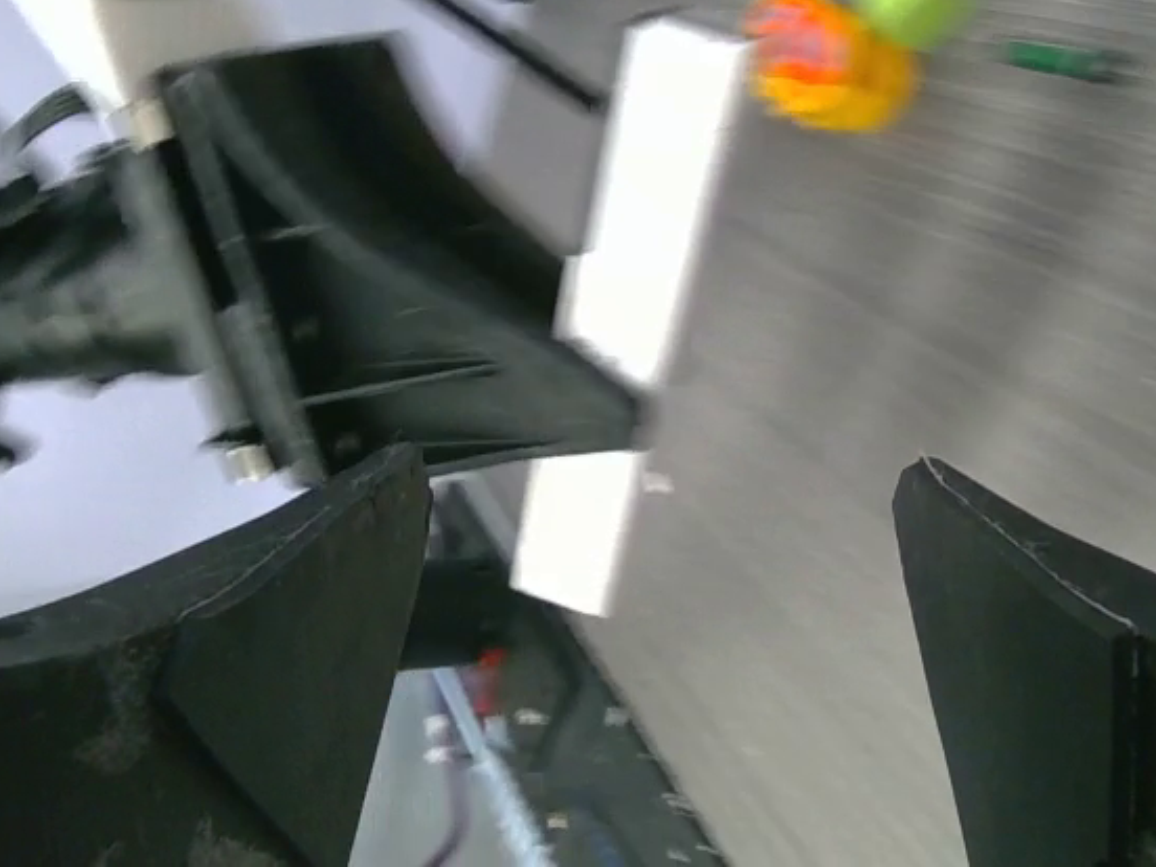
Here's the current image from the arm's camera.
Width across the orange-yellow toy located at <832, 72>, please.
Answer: 4.3 centimetres
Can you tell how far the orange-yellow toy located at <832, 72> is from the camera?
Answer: 33.0 centimetres
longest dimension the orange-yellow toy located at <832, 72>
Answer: 7.3 centimetres
